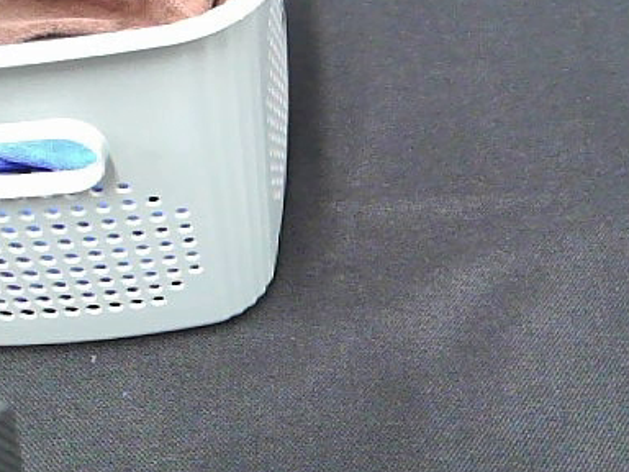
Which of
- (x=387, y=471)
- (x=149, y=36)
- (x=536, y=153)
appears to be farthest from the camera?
(x=536, y=153)

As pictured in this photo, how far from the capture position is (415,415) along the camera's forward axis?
38.9cm

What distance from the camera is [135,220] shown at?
34.7 cm

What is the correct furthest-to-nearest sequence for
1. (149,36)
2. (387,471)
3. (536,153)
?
1. (536,153)
2. (387,471)
3. (149,36)

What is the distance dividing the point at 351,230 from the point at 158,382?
14.0 centimetres

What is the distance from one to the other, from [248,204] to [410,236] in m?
0.128

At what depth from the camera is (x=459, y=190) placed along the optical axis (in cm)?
48.5

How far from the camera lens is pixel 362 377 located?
1.325ft

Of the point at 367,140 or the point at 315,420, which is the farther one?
the point at 367,140

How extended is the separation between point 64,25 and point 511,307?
29.2 cm

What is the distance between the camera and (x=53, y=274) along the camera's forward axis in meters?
0.369

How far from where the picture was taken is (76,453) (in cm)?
38.3

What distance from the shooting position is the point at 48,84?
0.281 m

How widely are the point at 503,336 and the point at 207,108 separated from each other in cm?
20.3

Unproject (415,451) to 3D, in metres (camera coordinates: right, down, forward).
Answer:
(0.047, 0.101, 0.377)

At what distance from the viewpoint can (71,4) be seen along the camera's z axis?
18.18 inches

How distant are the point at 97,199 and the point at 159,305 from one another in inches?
3.25

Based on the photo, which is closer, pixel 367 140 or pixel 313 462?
pixel 313 462

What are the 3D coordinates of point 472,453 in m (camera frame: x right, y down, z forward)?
(0.074, 0.101, 0.375)

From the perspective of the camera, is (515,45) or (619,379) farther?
(515,45)

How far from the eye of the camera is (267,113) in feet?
1.174

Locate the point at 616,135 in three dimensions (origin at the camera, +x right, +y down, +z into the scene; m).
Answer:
(0.193, -0.064, 0.513)

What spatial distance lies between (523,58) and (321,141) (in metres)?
0.164
